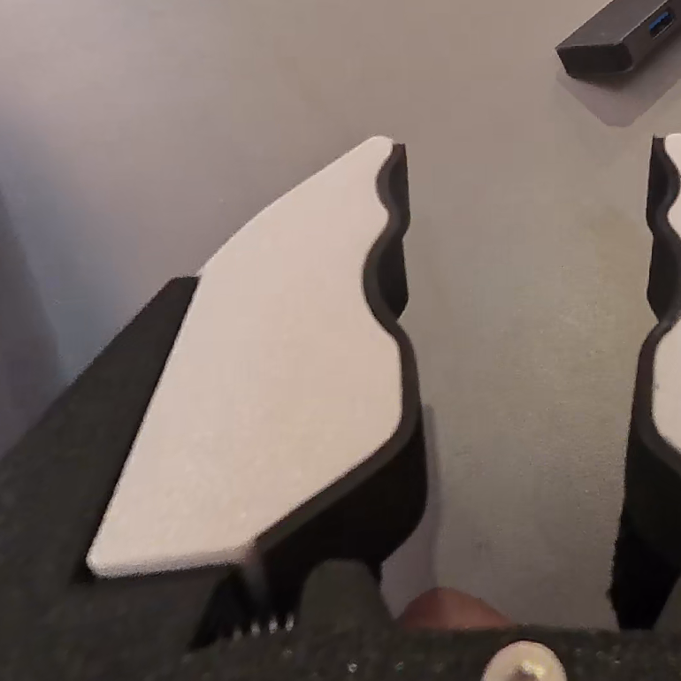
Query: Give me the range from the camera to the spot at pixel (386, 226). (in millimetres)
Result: 101 millimeters
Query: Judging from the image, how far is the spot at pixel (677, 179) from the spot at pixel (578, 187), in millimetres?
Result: 104 millimeters
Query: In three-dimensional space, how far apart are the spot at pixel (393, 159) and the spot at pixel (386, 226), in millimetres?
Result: 20 millimeters
